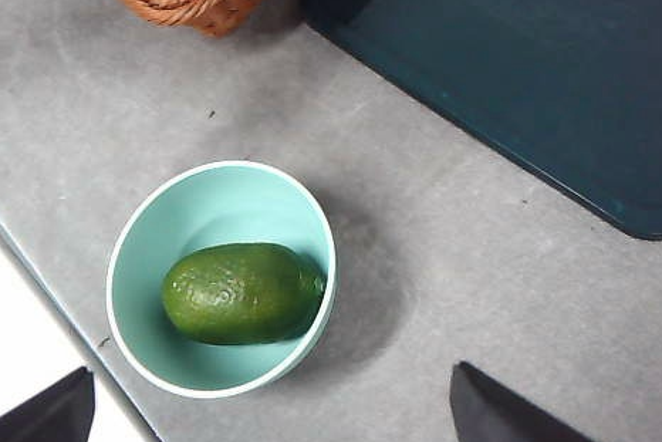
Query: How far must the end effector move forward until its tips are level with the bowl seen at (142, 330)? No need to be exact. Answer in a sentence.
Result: Counting only the direction the gripper points, the bowl seen at (142, 330) is ahead of the jaw tips by 18 centimeters.
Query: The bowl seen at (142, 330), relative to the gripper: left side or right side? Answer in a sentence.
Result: To center on the bowl seen at (142, 330), the arm must translate left.
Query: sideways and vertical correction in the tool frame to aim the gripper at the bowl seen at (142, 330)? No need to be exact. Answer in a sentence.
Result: The sideways and vertical offset from the gripper's axis to the bowl seen at (142, 330) is 7 centimeters left and 9 centimeters down.
